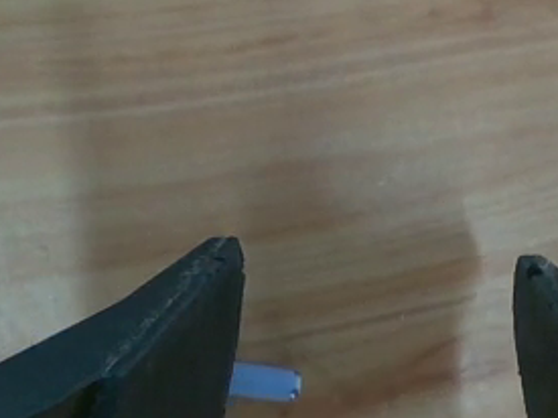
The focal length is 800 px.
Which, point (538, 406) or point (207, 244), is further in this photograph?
point (207, 244)

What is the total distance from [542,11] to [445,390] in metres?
0.083

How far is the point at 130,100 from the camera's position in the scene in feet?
0.510

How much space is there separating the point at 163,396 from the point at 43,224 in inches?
2.53

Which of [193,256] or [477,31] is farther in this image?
[477,31]

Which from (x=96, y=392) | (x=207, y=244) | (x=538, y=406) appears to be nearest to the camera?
(x=96, y=392)

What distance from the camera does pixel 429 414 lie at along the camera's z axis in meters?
0.166

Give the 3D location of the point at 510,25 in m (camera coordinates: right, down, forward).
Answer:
(0.049, -0.039, 0.162)

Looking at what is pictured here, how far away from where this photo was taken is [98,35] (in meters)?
0.154

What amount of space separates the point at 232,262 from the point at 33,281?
3.9 centimetres

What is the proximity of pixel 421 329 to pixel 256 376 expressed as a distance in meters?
0.035

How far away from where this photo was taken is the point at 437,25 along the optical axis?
16.0cm

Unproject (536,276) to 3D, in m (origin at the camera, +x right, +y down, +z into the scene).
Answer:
(0.041, 0.011, 0.124)

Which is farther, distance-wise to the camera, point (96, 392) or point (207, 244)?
point (207, 244)

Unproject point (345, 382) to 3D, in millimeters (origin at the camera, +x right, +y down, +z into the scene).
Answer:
(14, 35, 164)

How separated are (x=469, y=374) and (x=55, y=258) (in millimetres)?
87

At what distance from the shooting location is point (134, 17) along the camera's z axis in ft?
0.506

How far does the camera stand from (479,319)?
16.5 cm

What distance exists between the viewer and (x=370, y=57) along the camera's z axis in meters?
0.159

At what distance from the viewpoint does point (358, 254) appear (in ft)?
0.531

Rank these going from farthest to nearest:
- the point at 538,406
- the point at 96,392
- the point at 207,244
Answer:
the point at 207,244 > the point at 538,406 > the point at 96,392

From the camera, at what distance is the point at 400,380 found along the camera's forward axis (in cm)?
16.5
